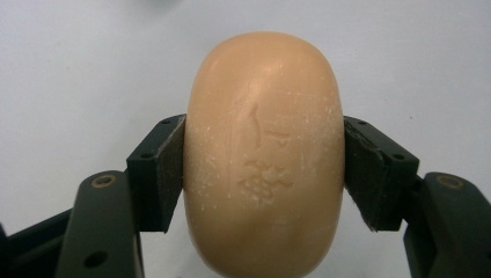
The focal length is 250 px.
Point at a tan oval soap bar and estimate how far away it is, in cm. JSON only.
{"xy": [264, 137], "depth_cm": 8.2}
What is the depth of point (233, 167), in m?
0.082
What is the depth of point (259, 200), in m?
0.081
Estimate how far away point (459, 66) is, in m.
0.178
